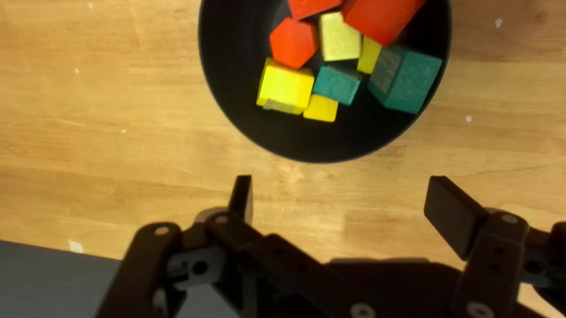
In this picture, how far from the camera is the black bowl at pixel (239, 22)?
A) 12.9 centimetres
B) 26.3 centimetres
B) 26.3 centimetres
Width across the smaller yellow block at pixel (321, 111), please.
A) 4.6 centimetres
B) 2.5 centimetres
B) 2.5 centimetres
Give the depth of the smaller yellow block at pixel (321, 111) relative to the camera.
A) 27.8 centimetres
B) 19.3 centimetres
A) 27.8 centimetres
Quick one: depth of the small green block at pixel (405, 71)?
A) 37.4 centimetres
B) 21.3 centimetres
B) 21.3 centimetres
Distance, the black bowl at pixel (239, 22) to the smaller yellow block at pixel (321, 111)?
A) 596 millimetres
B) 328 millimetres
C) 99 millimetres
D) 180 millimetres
C) 99 millimetres
